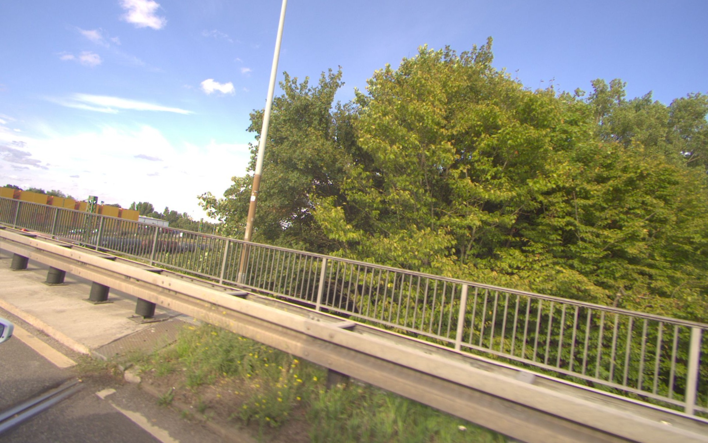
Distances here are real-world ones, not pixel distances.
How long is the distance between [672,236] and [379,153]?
9.31m

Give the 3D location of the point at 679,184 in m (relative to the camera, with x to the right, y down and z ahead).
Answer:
(8.59, -1.20, 9.64)

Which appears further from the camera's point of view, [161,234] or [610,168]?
[610,168]

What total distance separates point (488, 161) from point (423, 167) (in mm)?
1624

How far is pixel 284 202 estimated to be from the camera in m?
9.06

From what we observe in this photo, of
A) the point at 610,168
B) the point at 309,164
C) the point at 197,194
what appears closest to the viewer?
the point at 309,164

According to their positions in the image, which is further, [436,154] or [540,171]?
[540,171]

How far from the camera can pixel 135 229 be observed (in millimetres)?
9452

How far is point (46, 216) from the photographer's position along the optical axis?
1139 centimetres

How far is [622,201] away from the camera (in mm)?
8874

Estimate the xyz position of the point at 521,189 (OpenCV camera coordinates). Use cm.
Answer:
(402, -98, 882)

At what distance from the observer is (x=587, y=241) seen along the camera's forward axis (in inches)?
412

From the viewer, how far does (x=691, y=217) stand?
408 inches

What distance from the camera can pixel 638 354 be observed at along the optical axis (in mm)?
7969

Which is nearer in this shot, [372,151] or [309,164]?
[372,151]

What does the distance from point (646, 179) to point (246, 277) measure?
9136 millimetres

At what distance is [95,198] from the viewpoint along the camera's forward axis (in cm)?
2436

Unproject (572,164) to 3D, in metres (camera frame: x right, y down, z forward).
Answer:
(5.55, -1.65, 9.30)

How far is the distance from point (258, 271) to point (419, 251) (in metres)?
3.58

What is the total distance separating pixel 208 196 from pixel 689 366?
1568 centimetres

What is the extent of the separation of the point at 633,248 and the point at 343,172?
7.25 metres

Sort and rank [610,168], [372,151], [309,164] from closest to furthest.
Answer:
[372,151] → [309,164] → [610,168]

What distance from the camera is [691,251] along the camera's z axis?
1054cm
